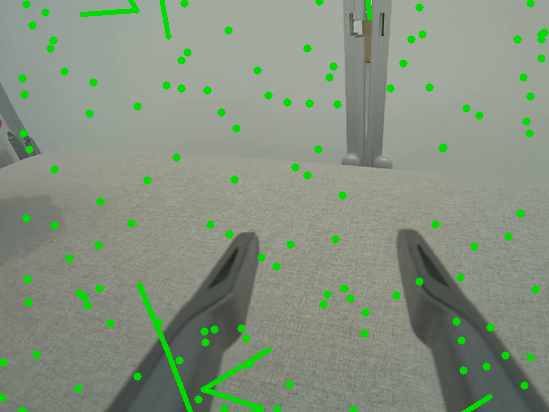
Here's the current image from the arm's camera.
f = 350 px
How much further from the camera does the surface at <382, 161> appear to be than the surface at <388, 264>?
0.44 m

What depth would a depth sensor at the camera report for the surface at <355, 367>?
0.21 m

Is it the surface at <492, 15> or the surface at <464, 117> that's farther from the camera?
the surface at <464, 117>

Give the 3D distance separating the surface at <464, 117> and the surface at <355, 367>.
0.56 m

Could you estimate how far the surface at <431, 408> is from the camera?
0.18 m

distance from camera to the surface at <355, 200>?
0.35 m

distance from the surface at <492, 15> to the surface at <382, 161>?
0.31 m

